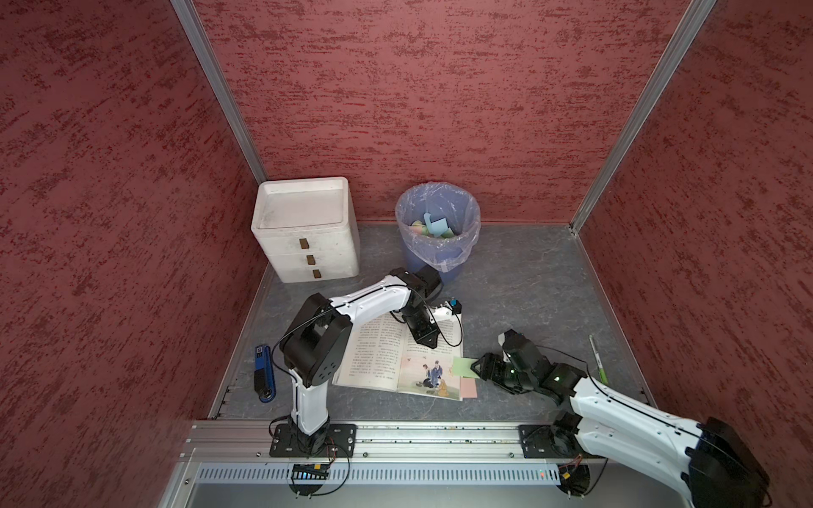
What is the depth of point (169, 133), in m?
0.693
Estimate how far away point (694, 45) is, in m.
0.745
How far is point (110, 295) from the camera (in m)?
0.561
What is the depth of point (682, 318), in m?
0.775
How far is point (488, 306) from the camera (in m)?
1.002
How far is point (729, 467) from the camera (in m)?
0.416
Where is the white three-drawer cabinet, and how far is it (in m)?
(308, 227), 0.879 m
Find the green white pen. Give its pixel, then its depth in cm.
(601, 370), 86.4 cm
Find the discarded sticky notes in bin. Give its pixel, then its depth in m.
(438, 227), 1.031 m
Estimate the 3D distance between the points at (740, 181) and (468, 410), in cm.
79.7
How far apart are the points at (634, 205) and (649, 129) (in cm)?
22.1
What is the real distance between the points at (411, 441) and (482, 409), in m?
0.198
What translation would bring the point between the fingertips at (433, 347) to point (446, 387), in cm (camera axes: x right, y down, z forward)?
3.2, 10.1, -2.1
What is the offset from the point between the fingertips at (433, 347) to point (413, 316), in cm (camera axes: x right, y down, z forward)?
-5.4, -10.5, -9.5
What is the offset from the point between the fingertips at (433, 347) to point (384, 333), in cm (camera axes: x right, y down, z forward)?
-14.2, -2.4, 5.7
